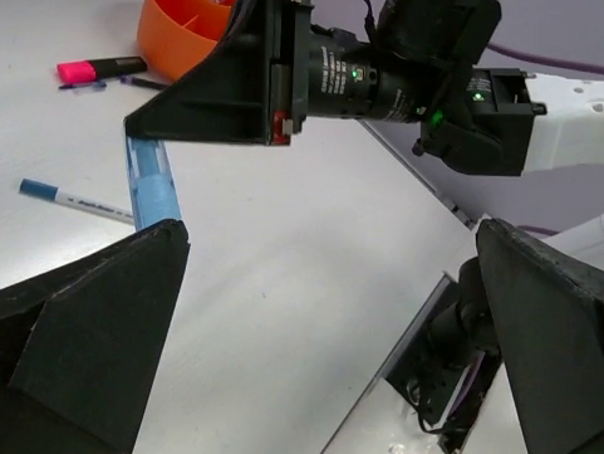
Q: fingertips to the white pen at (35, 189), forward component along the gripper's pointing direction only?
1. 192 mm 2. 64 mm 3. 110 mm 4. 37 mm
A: 1
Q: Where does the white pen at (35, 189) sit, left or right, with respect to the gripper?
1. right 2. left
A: 2
